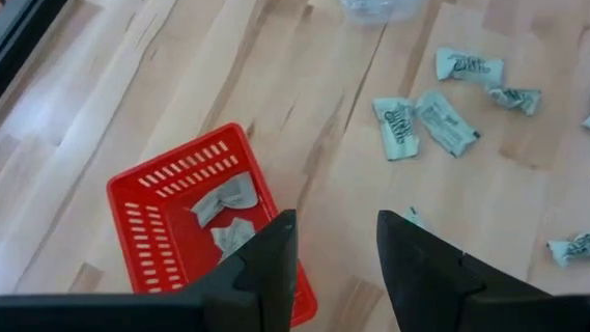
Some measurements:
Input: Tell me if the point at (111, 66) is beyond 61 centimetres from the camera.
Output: no
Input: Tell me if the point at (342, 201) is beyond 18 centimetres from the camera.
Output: yes
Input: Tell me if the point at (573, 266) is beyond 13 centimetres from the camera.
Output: yes
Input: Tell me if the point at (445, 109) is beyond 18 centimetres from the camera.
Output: yes
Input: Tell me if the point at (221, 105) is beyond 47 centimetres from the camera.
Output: no
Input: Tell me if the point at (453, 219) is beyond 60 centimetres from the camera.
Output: no
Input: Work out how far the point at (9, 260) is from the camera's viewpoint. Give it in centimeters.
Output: 31.4 centimetres
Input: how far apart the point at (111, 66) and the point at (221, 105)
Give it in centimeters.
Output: 13.5 centimetres
